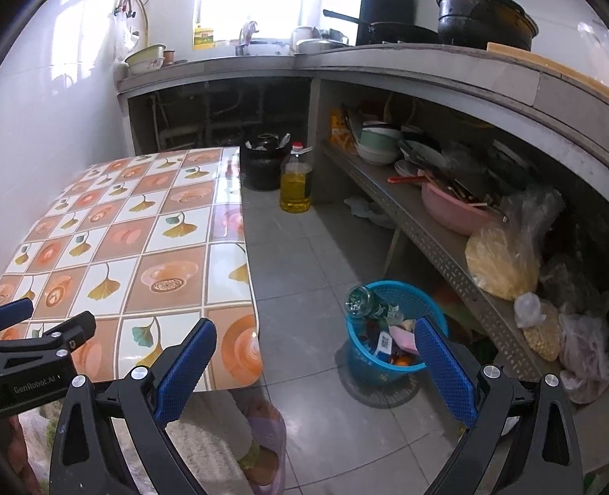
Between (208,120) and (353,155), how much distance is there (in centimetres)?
97.8

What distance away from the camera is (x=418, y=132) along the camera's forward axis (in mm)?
933

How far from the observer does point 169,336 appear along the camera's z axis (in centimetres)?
17.8

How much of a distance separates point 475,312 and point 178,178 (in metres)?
0.648

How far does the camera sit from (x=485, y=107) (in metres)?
0.253

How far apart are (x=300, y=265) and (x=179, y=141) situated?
1255mm

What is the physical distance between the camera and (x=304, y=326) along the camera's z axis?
0.725 metres

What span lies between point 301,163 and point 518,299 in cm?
101.0

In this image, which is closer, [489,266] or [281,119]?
[489,266]

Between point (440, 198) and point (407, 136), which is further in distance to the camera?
point (407, 136)

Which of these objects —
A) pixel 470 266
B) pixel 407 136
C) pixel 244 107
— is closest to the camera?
pixel 470 266

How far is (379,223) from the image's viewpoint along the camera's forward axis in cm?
112.7

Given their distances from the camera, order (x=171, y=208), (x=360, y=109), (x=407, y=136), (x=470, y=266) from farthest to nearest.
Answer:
(x=360, y=109) → (x=407, y=136) → (x=470, y=266) → (x=171, y=208)

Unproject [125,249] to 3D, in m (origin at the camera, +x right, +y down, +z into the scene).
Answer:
(-0.241, 0.001, 0.266)

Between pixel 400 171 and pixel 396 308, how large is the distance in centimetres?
44.3

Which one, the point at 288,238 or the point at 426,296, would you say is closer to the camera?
the point at 426,296

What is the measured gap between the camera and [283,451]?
413mm

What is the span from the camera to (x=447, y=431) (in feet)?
1.451

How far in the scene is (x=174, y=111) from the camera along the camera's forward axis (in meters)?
1.266

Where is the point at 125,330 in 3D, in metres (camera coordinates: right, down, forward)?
(-0.169, 0.076, 0.175)

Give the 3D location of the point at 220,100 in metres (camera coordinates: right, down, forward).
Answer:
(-0.513, -0.882, 1.218)

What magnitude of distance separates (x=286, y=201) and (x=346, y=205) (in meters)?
0.326

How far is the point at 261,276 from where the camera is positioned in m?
0.877
